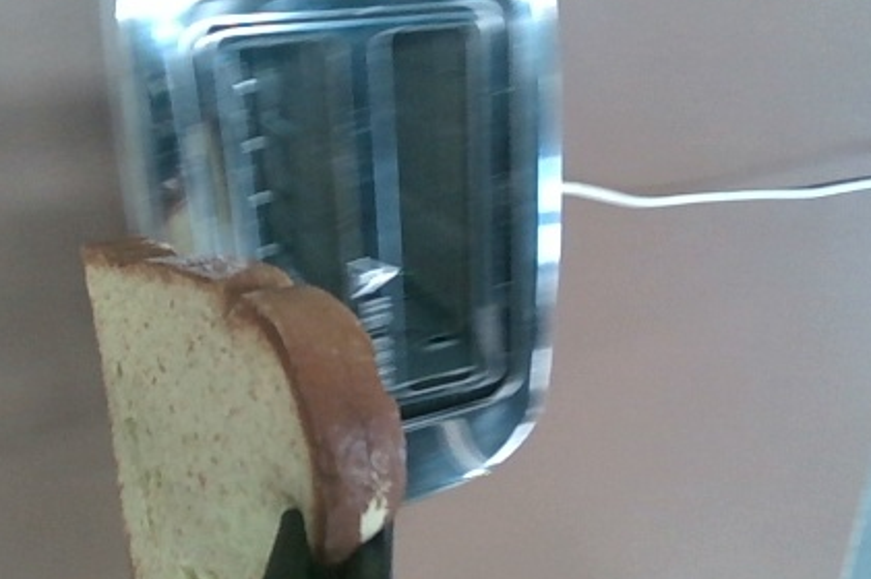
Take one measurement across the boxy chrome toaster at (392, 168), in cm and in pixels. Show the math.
Actual size ≈ 16.6 cm
Endpoints: (123, 178), (559, 163)
Apparent size = √((559 - 123)² + (178 - 163)²) = 436 px
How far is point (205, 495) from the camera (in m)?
0.180
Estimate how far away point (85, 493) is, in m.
0.477
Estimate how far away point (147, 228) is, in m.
0.268
